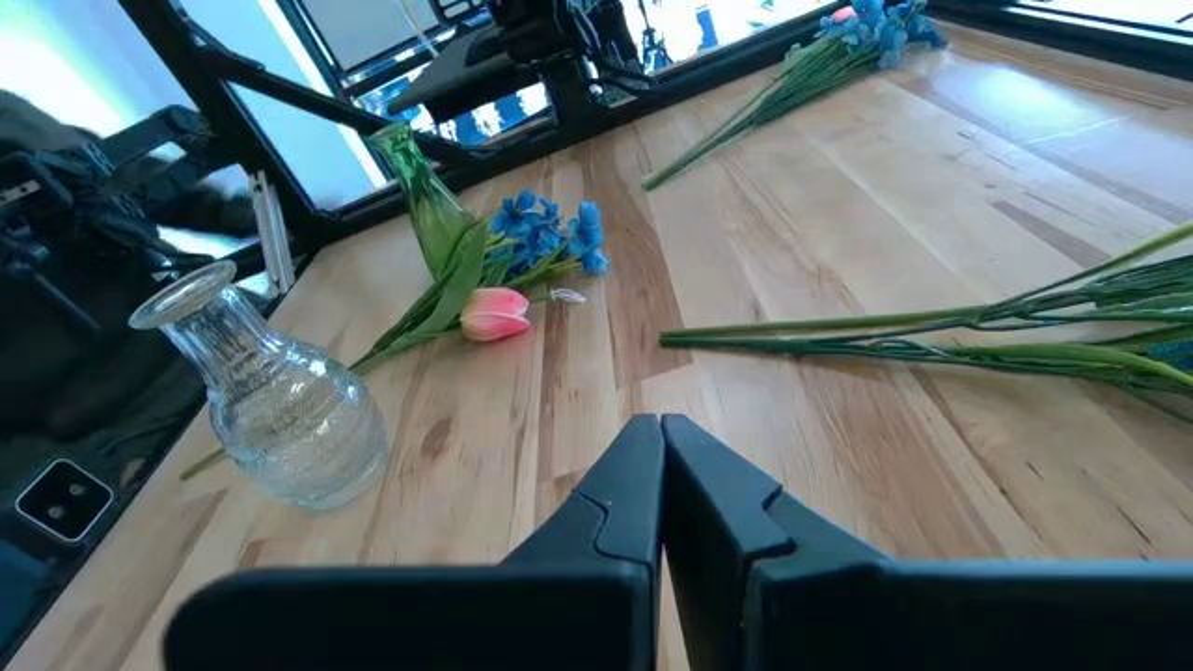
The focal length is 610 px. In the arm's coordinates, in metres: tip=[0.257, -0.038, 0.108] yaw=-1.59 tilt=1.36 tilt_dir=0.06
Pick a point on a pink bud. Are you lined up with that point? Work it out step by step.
Pink bud: at (493, 315)
Spot straight below the gripper: below the image
Error right in the image ≈ -0.126 m
Error up in the image ≈ 0.256 m
Image right, in the arm's axes = (cos(yaw), sin(yaw)) = (cos(-1.59), sin(-1.59)) = (-0.019, -1.000)
Image up, in the arm's axes = (-sin(yaw), cos(yaw)) = (1.000, -0.019)
Move = error right × image right + error up × image up = -0.126 × (-0.019, -1.000) + 0.256 × (1.000, -0.019) = (0.258, 0.121) m
Goal = tip + move = (0.257, -0.038) + (0.258, 0.121) = (0.515, 0.083) m
Length of the move = √(0.258² + 0.121²) = 0.285 m
Lined up (within 0.02 m)? 0.285 ≥ 0.02, so no
